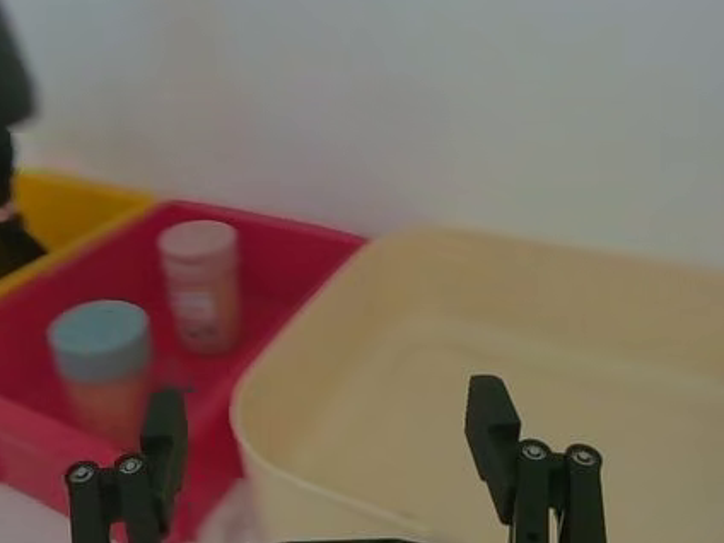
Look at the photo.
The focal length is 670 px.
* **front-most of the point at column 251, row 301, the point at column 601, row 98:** point at column 601, row 98
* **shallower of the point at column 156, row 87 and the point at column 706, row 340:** point at column 706, row 340
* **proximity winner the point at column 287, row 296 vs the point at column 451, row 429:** point at column 451, row 429
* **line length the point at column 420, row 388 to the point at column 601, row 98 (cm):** 20.5
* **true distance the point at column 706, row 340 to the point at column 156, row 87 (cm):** 42.3
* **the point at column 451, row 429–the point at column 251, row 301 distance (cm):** 18.2
